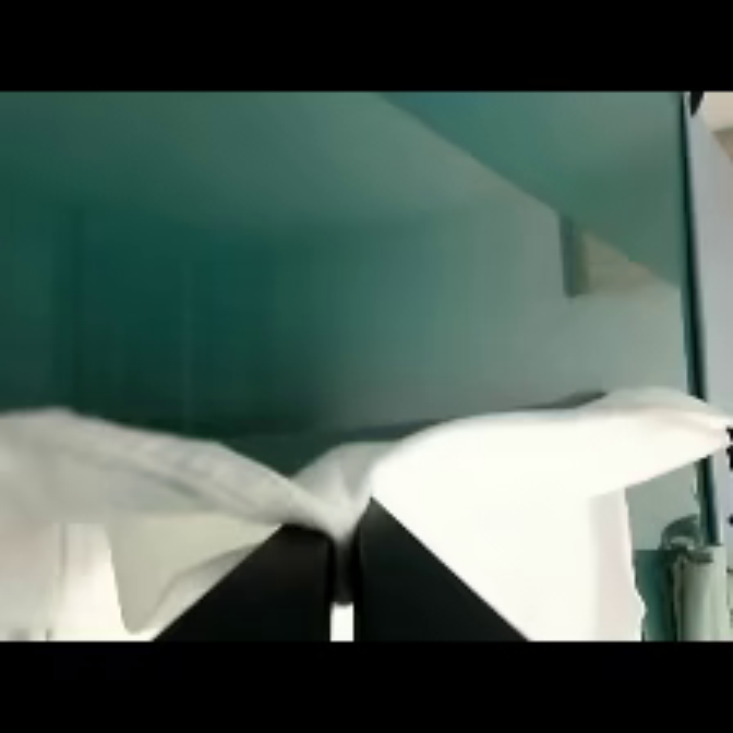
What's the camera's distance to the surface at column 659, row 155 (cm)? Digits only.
103.0
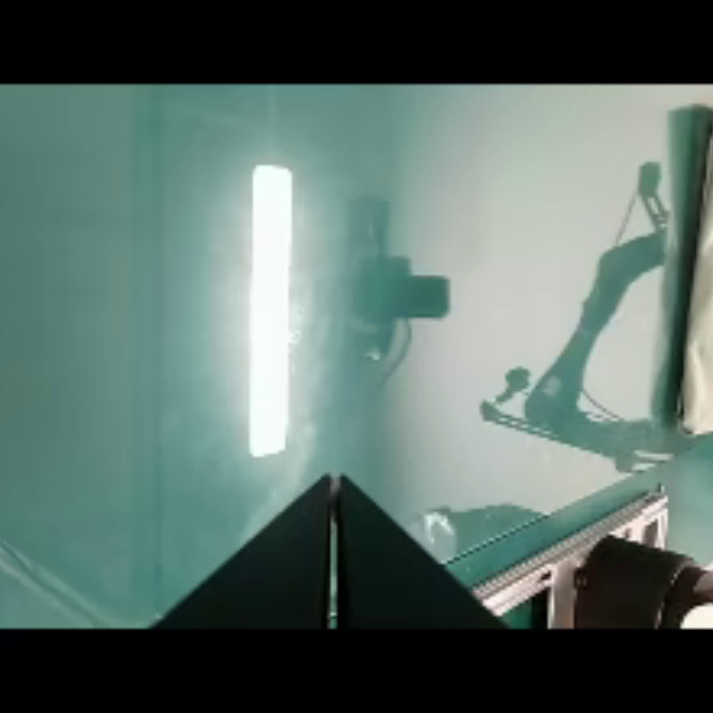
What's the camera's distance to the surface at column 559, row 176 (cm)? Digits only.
58.8
